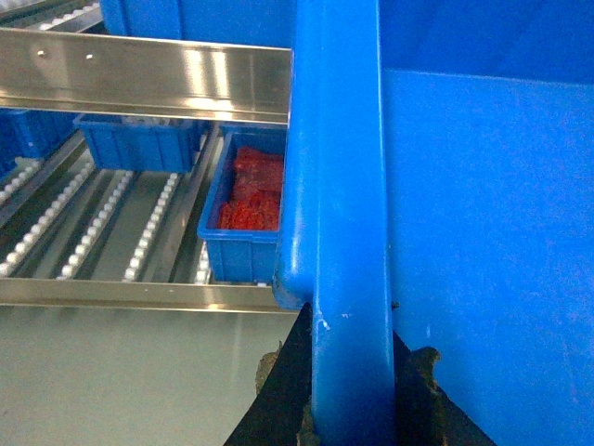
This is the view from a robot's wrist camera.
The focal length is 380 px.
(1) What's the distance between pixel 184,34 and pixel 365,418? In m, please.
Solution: 0.486 m
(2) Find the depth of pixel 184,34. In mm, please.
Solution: 442 mm
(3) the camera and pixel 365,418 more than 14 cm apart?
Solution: Nope
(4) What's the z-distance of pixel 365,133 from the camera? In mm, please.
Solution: 81 mm
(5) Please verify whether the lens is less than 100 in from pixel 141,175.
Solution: Yep
